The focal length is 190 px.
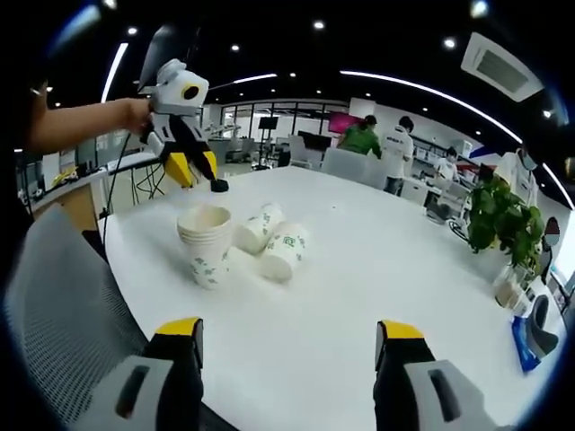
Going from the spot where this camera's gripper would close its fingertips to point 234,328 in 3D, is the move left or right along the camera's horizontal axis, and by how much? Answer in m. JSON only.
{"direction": "left", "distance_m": 0.077}

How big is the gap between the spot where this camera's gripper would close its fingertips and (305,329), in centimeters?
11.3

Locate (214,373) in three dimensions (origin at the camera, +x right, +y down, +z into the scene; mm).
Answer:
(-77, 149, 145)

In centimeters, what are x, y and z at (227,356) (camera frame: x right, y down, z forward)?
(-6.7, 13.8, 16.7)

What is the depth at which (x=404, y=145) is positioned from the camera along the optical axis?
177.9 cm

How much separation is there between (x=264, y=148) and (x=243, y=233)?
518.8 cm

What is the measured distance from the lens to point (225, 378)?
0.143 meters

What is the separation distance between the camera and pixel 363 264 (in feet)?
1.168

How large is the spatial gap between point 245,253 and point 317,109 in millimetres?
5683

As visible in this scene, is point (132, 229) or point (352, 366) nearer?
point (352, 366)

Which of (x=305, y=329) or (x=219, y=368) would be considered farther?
(x=305, y=329)

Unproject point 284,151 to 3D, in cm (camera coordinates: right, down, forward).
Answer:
(-9.7, -193.8, 431.0)

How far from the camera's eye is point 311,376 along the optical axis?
6.24 inches

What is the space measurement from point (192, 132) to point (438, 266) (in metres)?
0.605

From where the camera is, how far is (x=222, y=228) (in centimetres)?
21.2

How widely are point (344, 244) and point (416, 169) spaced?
4800 millimetres

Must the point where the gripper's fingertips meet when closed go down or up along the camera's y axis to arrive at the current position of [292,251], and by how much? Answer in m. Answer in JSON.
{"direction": "up", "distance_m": 0.025}

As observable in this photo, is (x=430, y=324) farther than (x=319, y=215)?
No

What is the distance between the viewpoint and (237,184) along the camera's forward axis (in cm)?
73.7

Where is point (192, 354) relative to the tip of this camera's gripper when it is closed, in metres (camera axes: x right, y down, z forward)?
(-0.057, 0.003, -0.060)

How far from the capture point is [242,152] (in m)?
4.875

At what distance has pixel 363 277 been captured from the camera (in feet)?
1.048

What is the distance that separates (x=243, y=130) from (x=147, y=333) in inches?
232.62

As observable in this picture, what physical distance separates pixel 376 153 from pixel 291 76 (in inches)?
118.51

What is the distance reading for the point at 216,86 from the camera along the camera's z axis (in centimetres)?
385.2

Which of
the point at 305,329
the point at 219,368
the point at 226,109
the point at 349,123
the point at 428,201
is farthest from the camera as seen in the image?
the point at 226,109

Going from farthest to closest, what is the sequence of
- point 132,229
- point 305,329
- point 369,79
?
point 369,79 > point 132,229 > point 305,329
